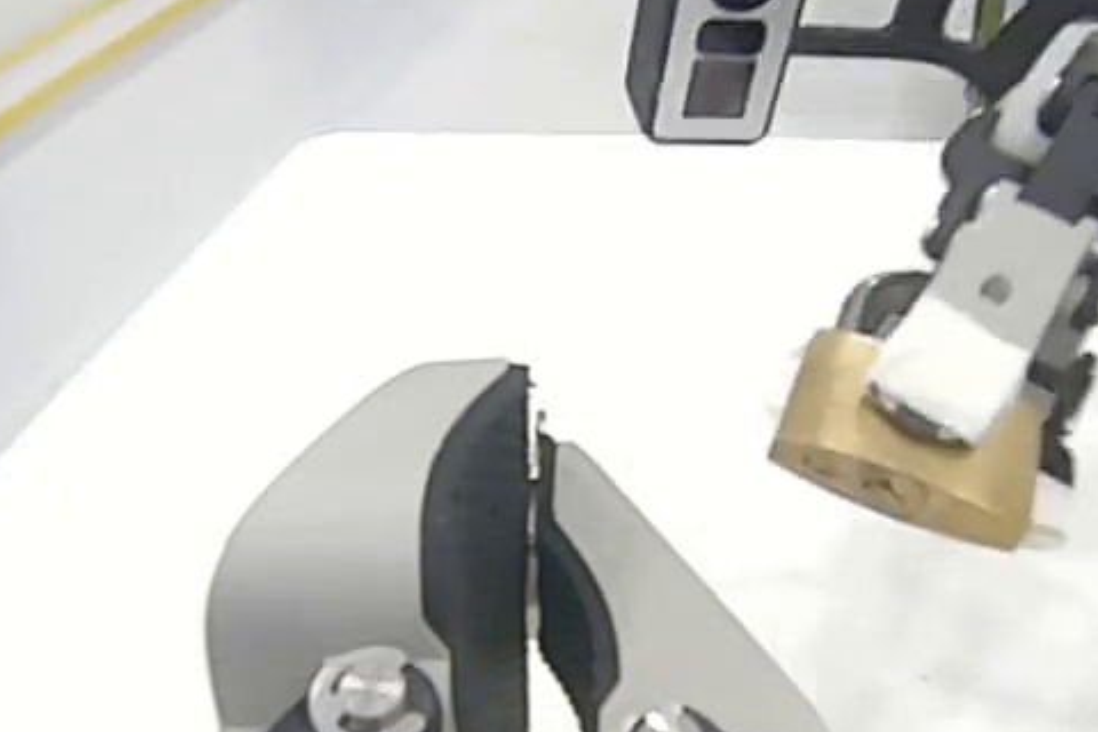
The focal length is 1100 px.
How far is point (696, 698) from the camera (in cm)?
9.5
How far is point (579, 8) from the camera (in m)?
2.731
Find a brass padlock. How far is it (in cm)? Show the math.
Location: (831, 435)
Edge pixels: (789, 395), (1038, 480)
Span in the image = √((1038 - 789)² + (480 - 395)²) = 263 px
True span ≈ 4.8 cm
Depth = focal length · true span / span in the image = 1100 · 4.8 / 263 = 20.1 cm
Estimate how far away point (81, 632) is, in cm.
45.6
